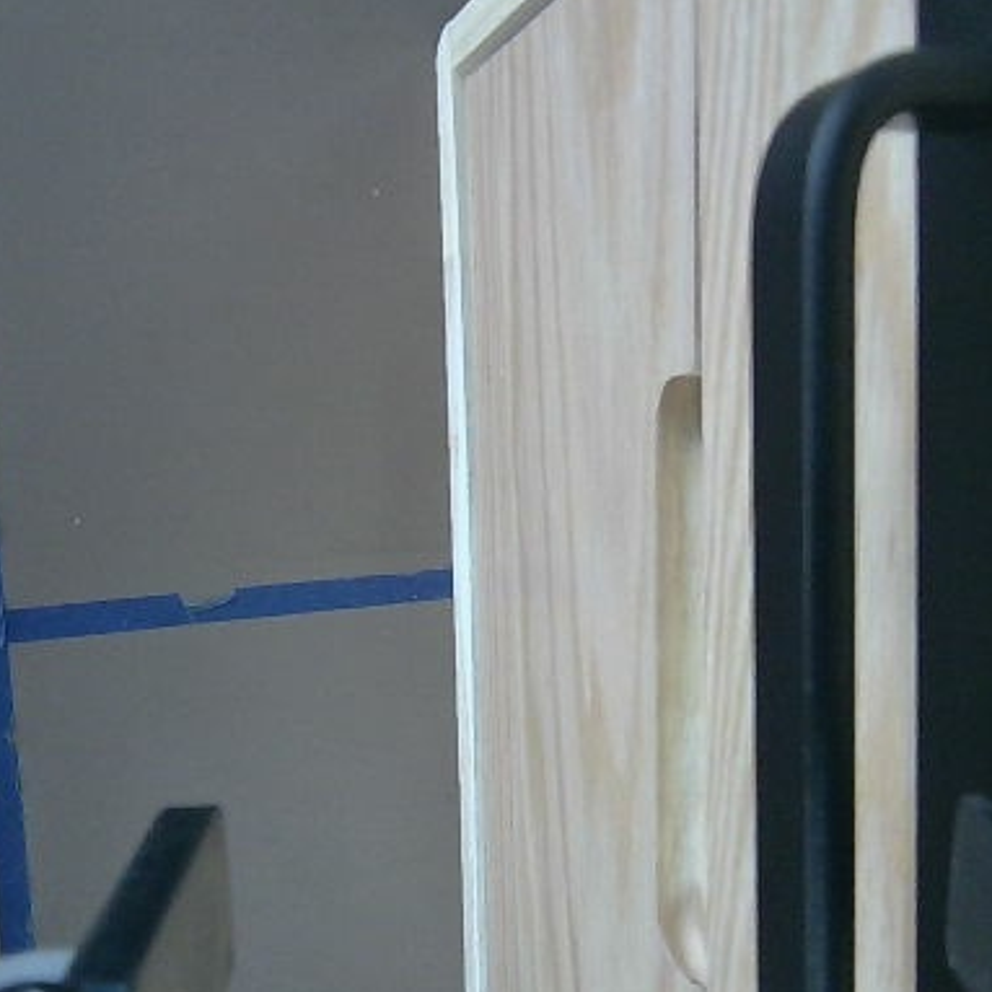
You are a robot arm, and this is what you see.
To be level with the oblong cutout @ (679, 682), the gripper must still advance 3.6 in.
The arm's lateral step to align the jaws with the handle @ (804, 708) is 0.9 in right.
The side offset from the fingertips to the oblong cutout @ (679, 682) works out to 0.9 in right.
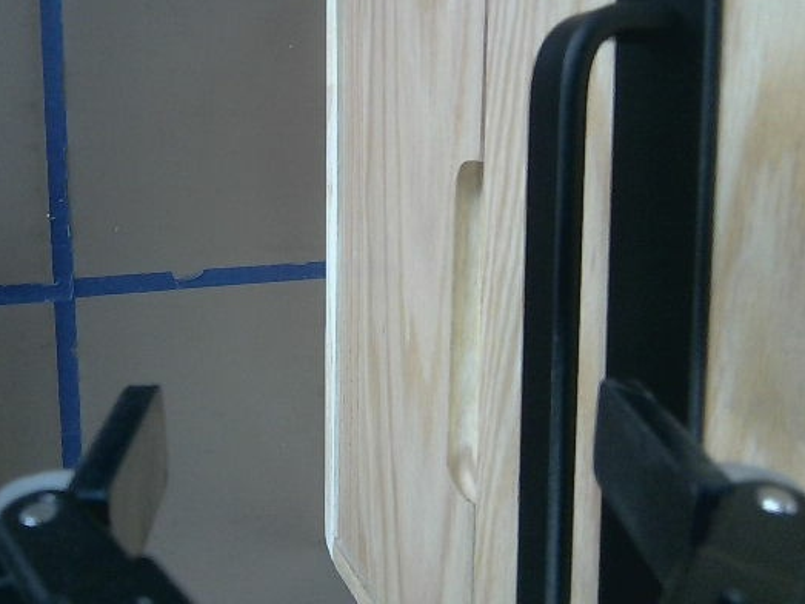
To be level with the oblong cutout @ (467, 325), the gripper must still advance 4.2 in.
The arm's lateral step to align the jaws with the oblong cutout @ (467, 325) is 1.5 in right.
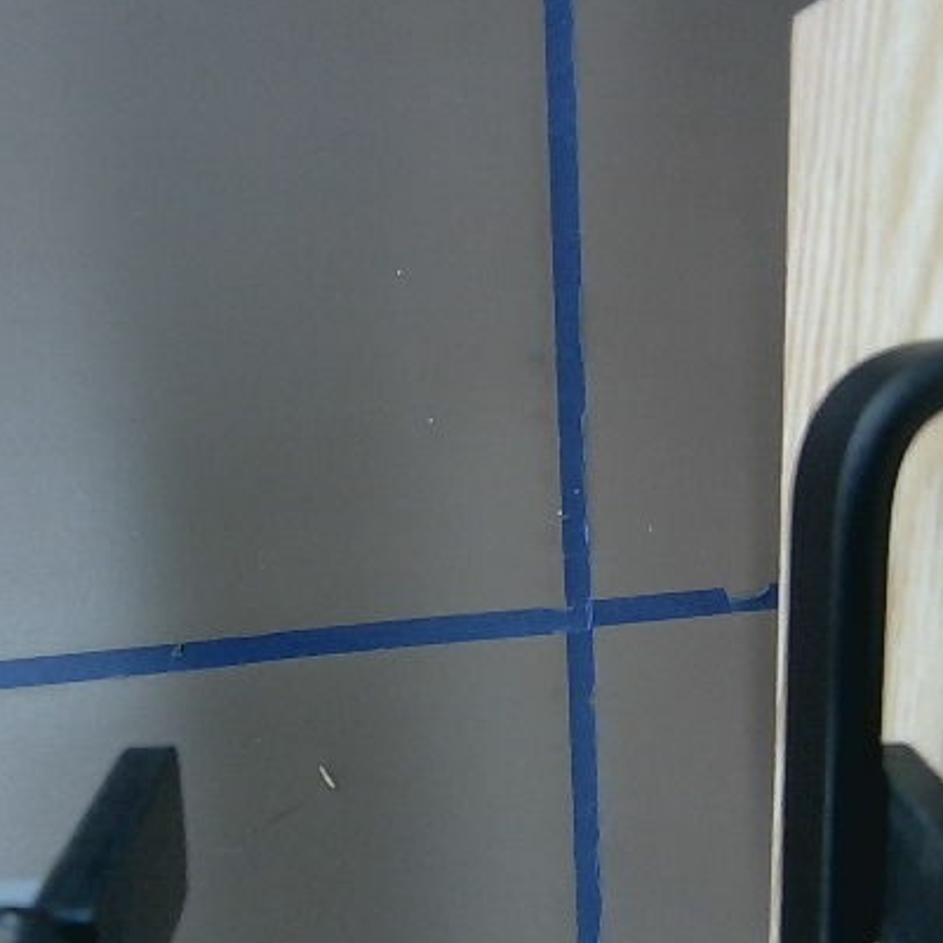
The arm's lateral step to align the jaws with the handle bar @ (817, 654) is 1.4 in right.
